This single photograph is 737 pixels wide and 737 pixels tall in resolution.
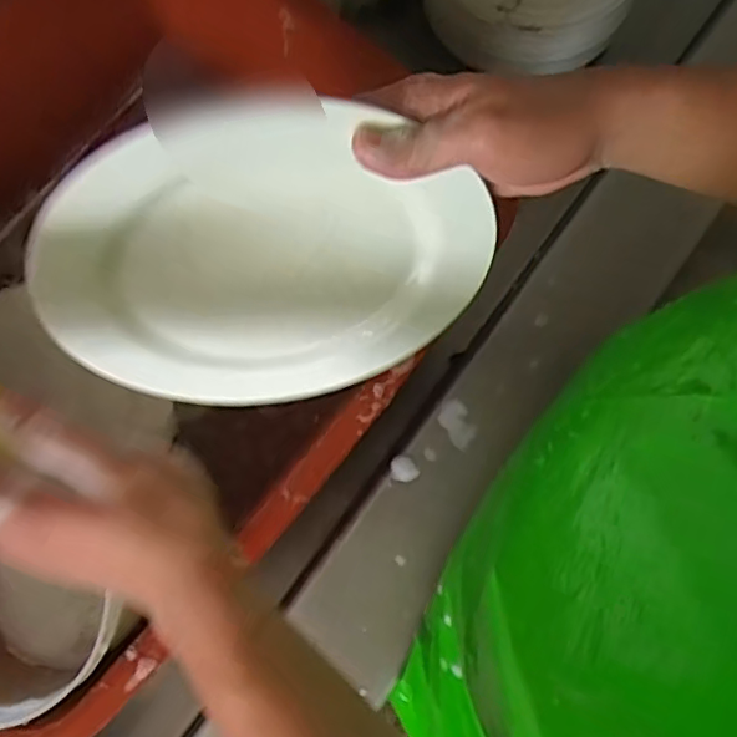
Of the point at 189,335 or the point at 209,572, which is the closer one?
the point at 209,572

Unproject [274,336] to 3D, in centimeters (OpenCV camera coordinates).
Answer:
(-5.8, -2.0, 44.8)

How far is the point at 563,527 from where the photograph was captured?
298mm

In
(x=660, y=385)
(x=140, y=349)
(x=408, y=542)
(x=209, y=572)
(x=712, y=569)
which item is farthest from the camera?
(x=408, y=542)

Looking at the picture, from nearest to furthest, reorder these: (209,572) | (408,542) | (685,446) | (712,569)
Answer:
(712,569) → (685,446) → (209,572) → (408,542)

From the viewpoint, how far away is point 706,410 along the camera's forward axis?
0.246 metres

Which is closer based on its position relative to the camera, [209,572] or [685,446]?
[685,446]

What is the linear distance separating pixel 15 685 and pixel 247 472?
9.27 inches

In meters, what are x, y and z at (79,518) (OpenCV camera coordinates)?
(-0.115, 0.060, 0.288)

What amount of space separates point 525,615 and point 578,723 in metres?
0.074

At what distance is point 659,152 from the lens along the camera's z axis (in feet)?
1.099

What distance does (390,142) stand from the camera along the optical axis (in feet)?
1.011

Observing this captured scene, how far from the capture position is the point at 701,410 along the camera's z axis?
248 mm

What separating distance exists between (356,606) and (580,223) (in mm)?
360

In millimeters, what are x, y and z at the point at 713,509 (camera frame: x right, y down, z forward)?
(104, 43, 218)

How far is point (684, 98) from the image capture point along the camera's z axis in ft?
1.025

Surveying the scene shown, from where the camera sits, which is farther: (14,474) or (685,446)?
(14,474)

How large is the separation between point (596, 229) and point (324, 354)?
0.887ft

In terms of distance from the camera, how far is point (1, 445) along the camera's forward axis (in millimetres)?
287

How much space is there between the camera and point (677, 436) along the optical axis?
0.829ft

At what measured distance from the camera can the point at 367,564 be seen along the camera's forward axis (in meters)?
0.577

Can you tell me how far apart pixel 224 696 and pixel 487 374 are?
356 mm

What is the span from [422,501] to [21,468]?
14.00 inches
